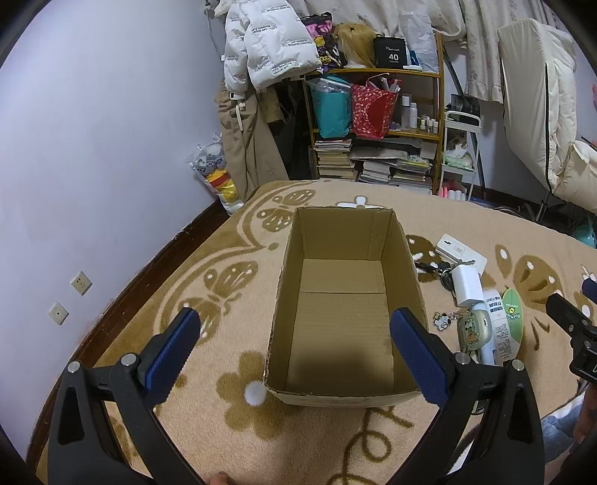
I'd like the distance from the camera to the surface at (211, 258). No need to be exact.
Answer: Roughly 46 centimeters
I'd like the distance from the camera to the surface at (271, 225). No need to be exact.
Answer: Roughly 52 centimeters
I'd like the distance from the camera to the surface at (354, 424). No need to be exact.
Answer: Roughly 20 centimeters
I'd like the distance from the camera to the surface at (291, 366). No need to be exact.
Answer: Roughly 26 centimeters
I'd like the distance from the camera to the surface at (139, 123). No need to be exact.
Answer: Roughly 80 centimeters
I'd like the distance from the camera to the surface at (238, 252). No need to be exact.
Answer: Roughly 47 centimeters
